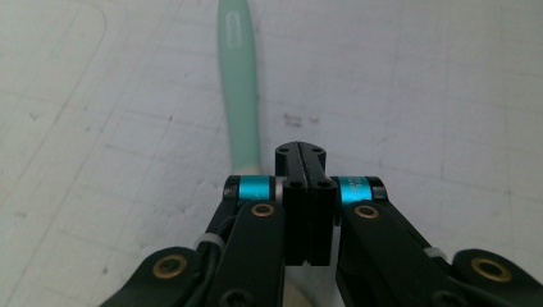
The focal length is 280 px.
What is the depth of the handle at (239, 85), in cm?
13.6
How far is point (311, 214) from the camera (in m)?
0.072
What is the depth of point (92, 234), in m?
0.111
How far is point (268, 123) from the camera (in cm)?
12.5
